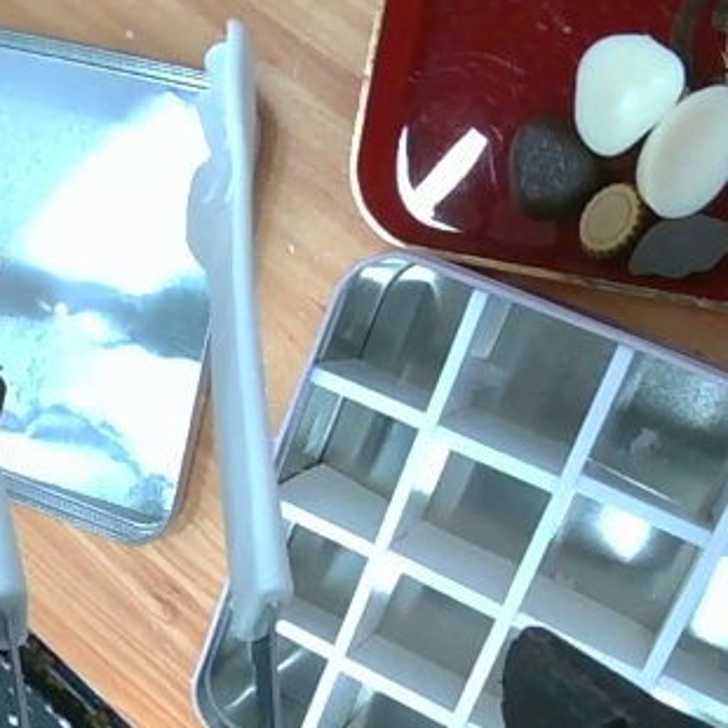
Considering only the image's vertical axis, to reach the chocolate near column 555, row 167, which way does the grey gridded tin near column 548, row 477 need to move? Answer: Up
Which way sideways should the grey gridded tin near column 548, row 477 move so that it sits halfway across the photo horizontally? Answer: Left
Considering only horizontal position, should the chocolate near column 555, row 167 be moved right or left to be centred in the frame? Answer: Left
if the fingers only open to 20 mm, is the chocolate near column 555, row 167 too wide for them? Return a boolean. Answer: True
